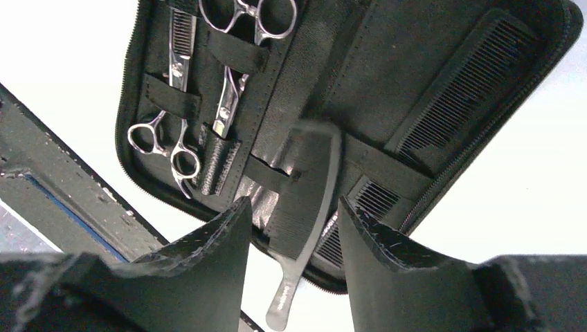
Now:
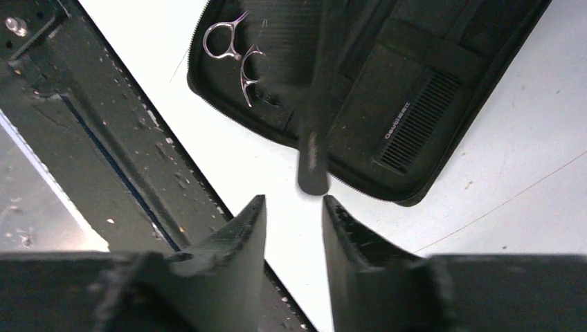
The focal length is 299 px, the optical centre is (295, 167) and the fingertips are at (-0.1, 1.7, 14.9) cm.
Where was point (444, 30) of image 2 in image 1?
[385, 139]
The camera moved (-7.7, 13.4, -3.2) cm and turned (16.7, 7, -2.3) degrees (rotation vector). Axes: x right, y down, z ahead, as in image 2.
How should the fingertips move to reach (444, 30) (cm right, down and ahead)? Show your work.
In image 1: (385, 139)
Lens distortion: small
Without the rotation = (385, 139) rotated by (-16.7, -7, 2.3) degrees = (347, 230)
Parallax in y = 230 - 30 = 200 px
Pixels from centre = 230 - 167 = 63 px
Depth = (focal length * move down - pixels from centre * move ahead) / parallax = (299 * 13.4 - 63 * (-3.2)) / 200 = (4006.6 - (-201.6)) / 200 = 4208.2 / 200 = 21.0 cm
Right of the camera ~ 10.5 cm
Down from the camera ~ -9.8 cm
From the fingertips = (right, down, depth) - fingertips = (10.5, -9.8, 21.0) - (-0.1, 1.7, 14.9) = (10.6, -11.5, 6.1) cm
Between the fingers? no
